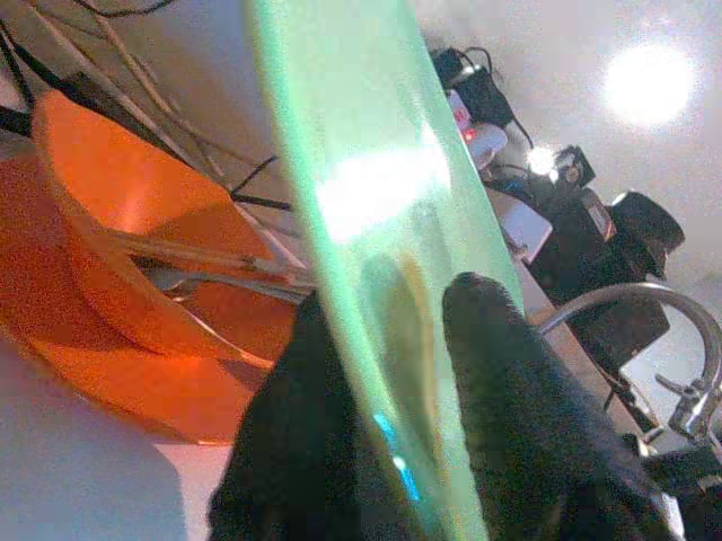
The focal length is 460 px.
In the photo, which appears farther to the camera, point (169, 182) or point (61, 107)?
point (169, 182)

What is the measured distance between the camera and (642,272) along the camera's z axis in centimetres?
71.2

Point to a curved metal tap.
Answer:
[652,292]

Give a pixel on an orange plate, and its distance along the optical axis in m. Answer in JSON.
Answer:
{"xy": [78, 361], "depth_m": 0.194}

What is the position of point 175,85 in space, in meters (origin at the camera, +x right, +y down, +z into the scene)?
(-0.173, -0.176, 0.418)

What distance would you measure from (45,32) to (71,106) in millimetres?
217

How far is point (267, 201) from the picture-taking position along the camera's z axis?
434 millimetres

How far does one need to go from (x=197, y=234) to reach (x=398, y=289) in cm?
26.2

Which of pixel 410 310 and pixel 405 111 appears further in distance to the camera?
pixel 405 111

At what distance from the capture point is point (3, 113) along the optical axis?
0.28 meters

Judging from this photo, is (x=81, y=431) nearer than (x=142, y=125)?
Yes

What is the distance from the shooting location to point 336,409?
6.3 centimetres

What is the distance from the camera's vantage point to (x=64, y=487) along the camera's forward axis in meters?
0.16

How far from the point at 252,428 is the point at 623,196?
0.83 meters

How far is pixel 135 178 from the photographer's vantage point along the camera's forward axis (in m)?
0.28

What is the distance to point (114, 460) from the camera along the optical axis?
18.1 cm

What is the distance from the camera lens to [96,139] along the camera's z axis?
9.60 inches

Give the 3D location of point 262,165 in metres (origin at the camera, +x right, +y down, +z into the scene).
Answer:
(-0.101, -0.111, 0.458)

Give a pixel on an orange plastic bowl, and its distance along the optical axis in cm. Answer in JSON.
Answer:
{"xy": [134, 227], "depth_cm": 28.5}
